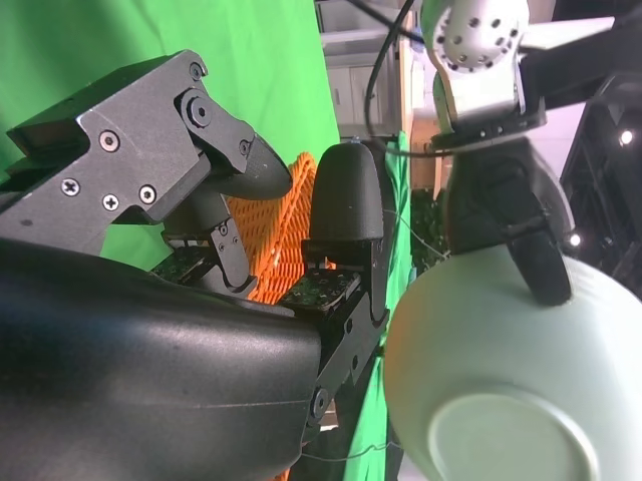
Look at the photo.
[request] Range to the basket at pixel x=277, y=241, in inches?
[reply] 12
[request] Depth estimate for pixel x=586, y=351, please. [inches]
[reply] 9
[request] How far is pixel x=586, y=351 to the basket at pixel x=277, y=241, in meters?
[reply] 0.21
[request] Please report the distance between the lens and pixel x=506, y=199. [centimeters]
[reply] 26
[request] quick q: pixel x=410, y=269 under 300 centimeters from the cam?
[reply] Yes.
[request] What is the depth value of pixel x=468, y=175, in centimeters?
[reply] 29
